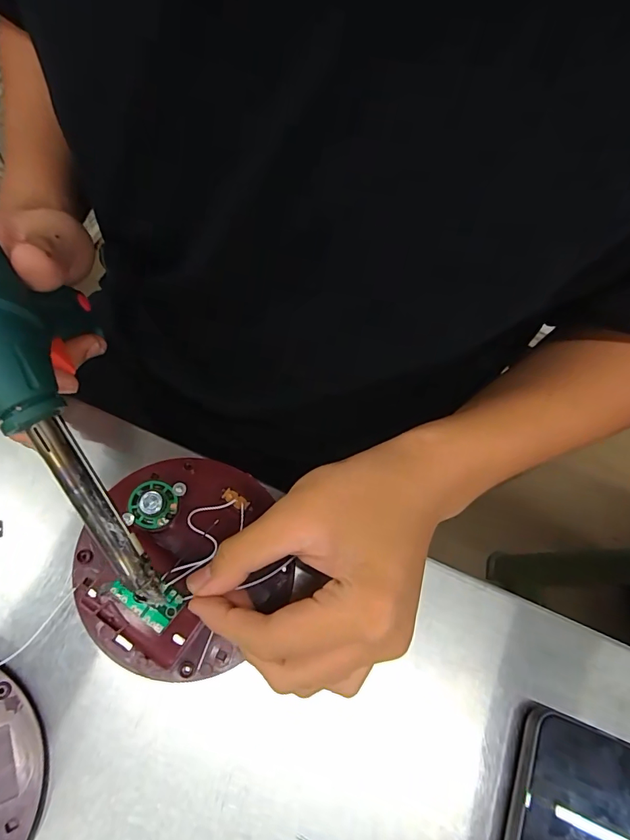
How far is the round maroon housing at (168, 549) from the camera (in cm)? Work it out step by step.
Endpoints: (186, 457), (185, 682)
True size ≈ 12.4 cm
Size in pixels = √((186 - 185)² + (682 - 457)²) = 225 px
Focal length ≈ 450 px
Distance = focal length × true size / size in pixels = 450 × 12.4 / 225 = 24.8 cm
